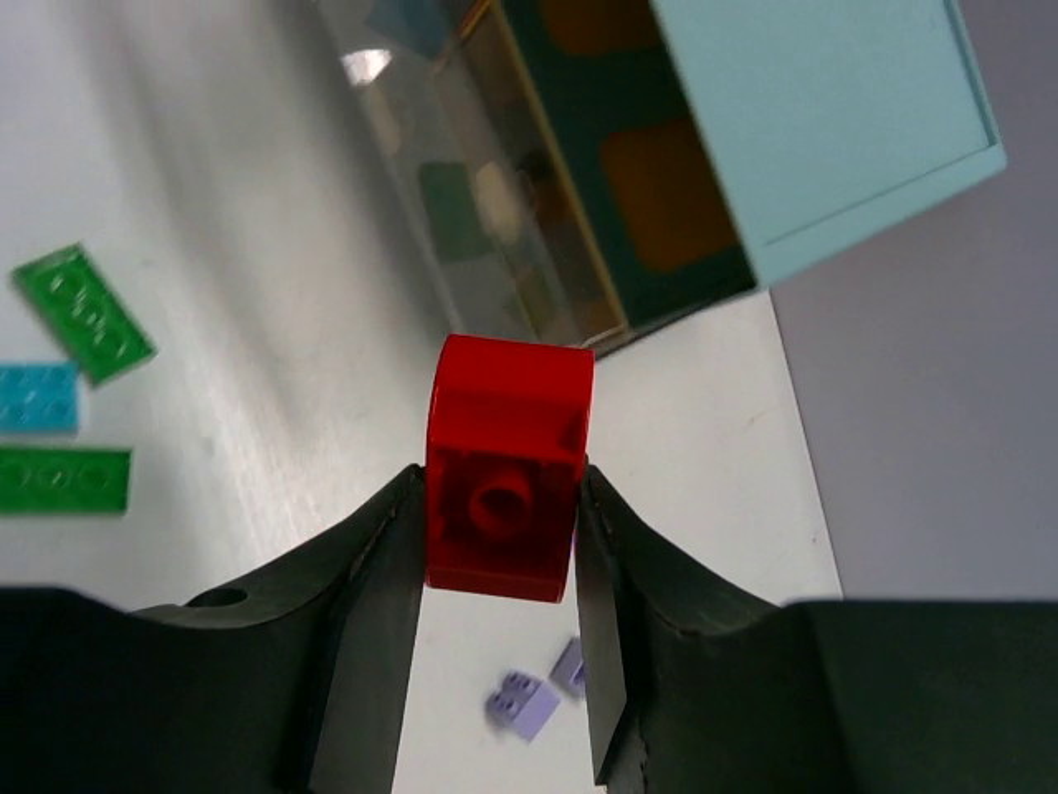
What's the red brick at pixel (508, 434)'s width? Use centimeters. About 3.1 centimeters
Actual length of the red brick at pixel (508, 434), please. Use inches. About 2.1 inches
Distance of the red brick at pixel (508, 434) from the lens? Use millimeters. About 127 millimeters
